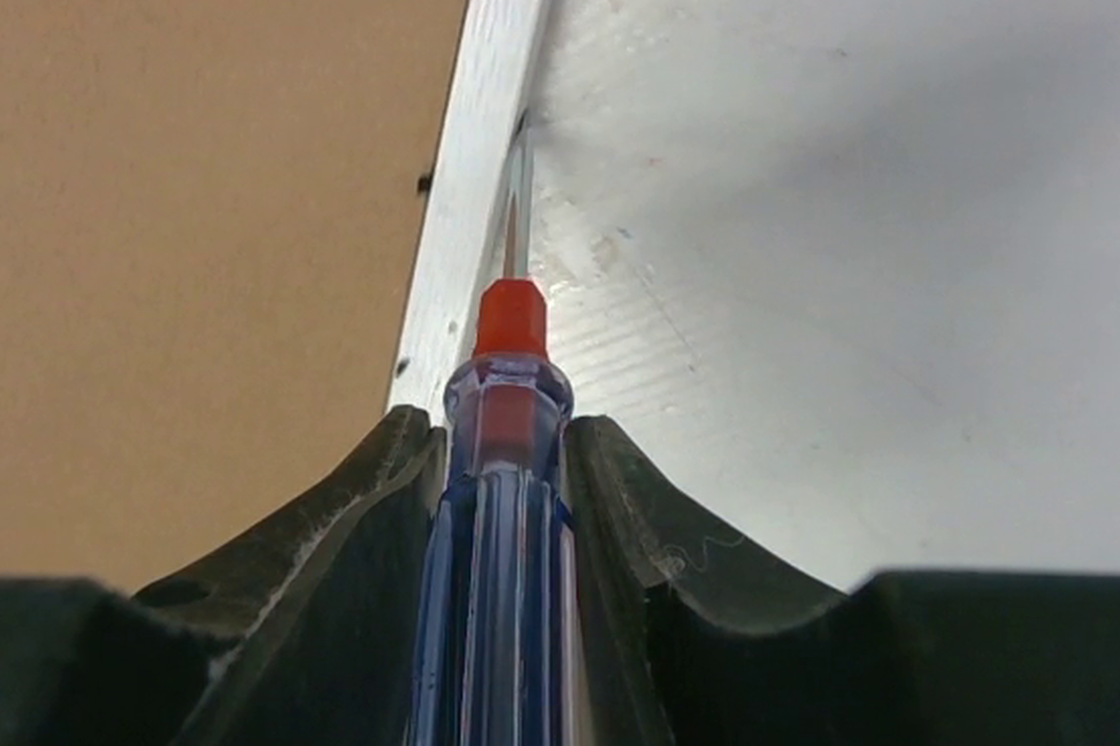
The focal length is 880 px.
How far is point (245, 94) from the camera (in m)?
0.204
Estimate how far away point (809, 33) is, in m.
0.184
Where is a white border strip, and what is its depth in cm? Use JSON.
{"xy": [490, 23], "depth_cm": 18.8}
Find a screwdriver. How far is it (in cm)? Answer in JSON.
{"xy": [490, 742], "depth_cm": 9.1}
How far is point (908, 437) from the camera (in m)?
0.212
